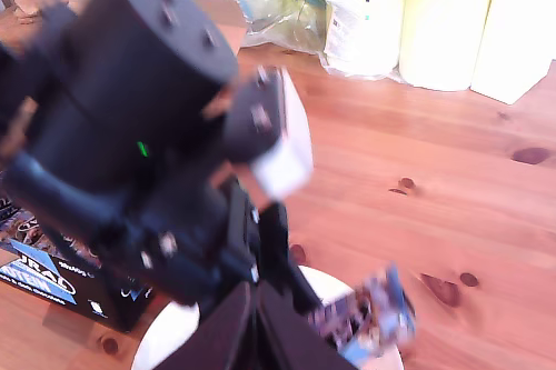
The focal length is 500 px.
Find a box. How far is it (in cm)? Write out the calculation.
Position in the image: (516, 45)
Edges: (488, 18), (551, 34)
Span in the image = sqrt((551 - 488)**2 + (34 - 18)**2) = 65 px
Physical span ~ 7.5 cm
Distance = focal length * physical span / span in the image = 500 * 7.5 / 65 = 57.7 cm
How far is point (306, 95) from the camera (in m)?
0.688
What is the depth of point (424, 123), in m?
0.615
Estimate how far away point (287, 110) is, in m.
0.197
